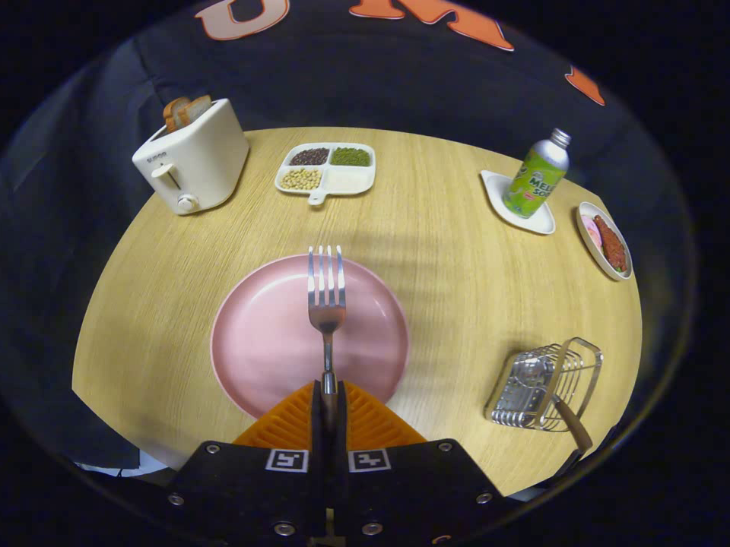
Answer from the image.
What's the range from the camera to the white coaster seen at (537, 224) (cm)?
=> 33.7 centimeters
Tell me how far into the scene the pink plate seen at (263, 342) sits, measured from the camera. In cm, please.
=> 23.7 centimeters
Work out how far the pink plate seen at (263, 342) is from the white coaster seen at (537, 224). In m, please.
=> 0.447 meters
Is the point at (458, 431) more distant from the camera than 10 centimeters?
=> yes
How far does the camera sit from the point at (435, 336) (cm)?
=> 25.2 centimeters
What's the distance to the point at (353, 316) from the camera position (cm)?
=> 25.4 centimeters
